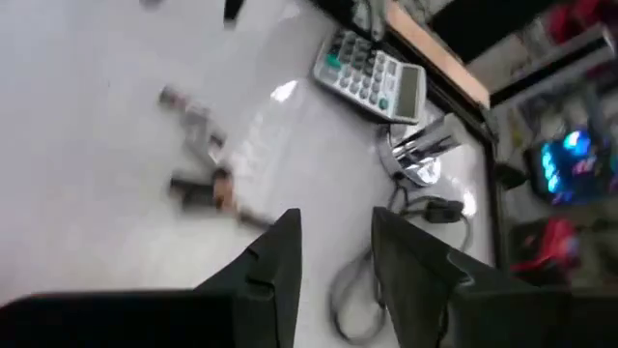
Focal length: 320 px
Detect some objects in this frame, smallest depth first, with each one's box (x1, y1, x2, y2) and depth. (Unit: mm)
- black brown tool: [170, 167, 272, 230], 250 mm
- silver metal part: [183, 114, 225, 170], 266 mm
- black cable: [328, 181, 471, 347], 284 mm
- silver metal part: [378, 114, 465, 187], 386 mm
- white calculator: [313, 28, 426, 125], 397 mm
- red object: [511, 218, 576, 273], 1734 mm
- lit display screen: [528, 130, 618, 205], 2616 mm

